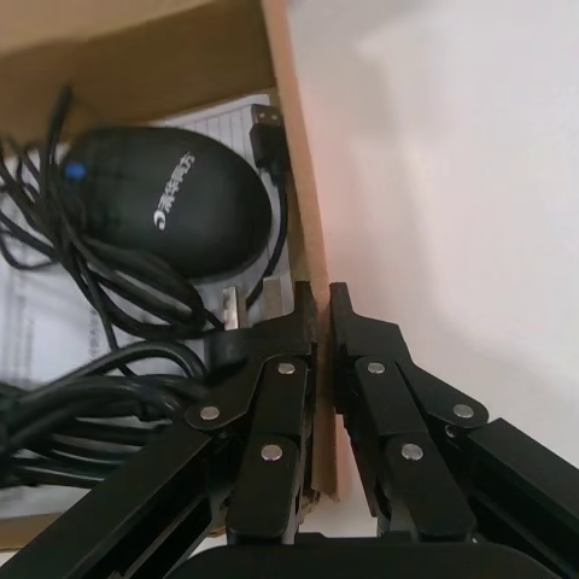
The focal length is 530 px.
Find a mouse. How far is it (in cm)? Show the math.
Location: (171, 192)
Edges: (143, 249), (194, 132)
Size in the image = √((194 - 143)² + (249 - 132)²) = 128 px
Real size ≈ 4.8 cm
Distance from the camera = focal length × real size / size in the image = 530 × 4.8 / 128 = 19.9 cm
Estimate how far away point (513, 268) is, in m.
0.198
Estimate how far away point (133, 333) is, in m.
0.197
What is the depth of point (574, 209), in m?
0.194
